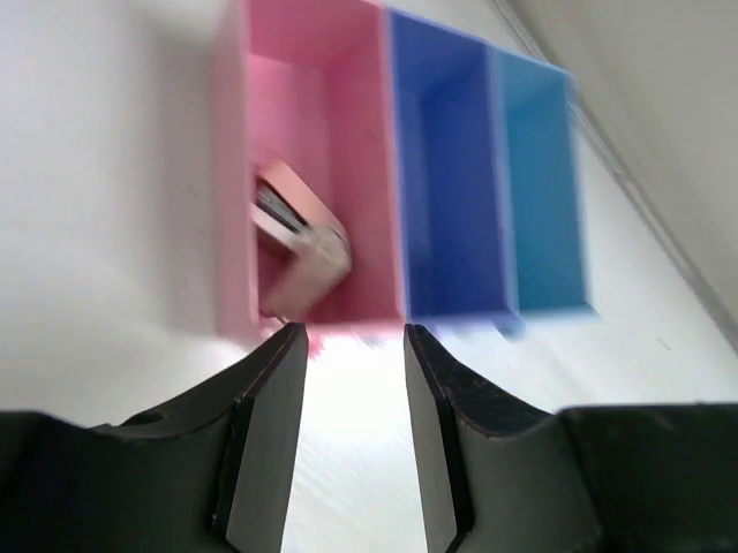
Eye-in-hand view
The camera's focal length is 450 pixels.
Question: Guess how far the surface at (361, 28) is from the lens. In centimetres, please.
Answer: 24 cm

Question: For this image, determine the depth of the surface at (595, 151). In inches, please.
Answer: 17 in

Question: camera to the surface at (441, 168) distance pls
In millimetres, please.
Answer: 306 mm

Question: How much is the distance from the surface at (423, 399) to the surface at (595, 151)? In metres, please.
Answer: 0.43 m

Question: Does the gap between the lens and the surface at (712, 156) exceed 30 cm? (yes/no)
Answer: Yes

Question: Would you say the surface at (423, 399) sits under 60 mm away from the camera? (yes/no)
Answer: No

